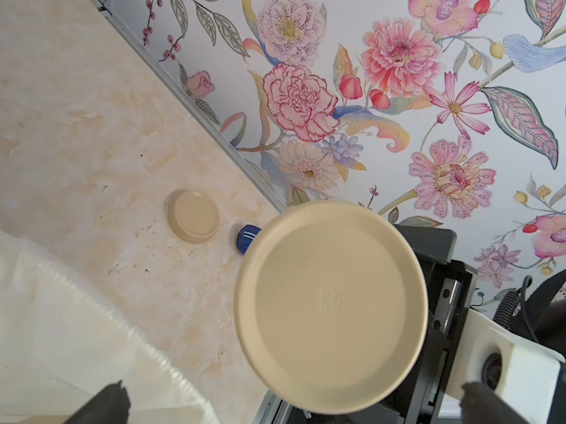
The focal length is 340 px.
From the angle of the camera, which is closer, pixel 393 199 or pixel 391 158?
pixel 391 158

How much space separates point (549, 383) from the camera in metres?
0.13

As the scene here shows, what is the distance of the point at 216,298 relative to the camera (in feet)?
1.79

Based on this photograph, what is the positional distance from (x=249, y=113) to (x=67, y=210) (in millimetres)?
371

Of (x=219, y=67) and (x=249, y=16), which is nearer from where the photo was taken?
(x=249, y=16)

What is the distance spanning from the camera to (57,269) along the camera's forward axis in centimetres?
17.2

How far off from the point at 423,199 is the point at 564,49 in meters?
0.29

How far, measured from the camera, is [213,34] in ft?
2.11

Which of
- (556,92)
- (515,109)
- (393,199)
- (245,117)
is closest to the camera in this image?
(556,92)

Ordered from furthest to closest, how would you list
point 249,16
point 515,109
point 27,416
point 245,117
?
point 245,117 > point 249,16 > point 515,109 > point 27,416

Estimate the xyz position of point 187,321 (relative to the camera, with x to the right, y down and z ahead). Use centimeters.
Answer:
(-13.9, 14.9, 50.5)

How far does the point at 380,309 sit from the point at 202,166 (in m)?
0.55

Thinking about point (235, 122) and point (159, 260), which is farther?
point (235, 122)

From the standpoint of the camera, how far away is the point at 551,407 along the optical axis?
128 millimetres

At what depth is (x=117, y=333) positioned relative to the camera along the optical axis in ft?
0.59

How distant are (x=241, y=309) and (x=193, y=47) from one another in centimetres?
65.6

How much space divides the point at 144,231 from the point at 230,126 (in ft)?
1.03

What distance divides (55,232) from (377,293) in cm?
45.5

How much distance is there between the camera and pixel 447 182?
59.8 cm

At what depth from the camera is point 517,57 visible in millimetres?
458

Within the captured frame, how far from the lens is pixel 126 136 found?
1.857ft

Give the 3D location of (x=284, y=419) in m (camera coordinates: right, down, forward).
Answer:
(0.003, 0.304, 0.532)

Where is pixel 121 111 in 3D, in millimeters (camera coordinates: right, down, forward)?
(-267, -157, 579)
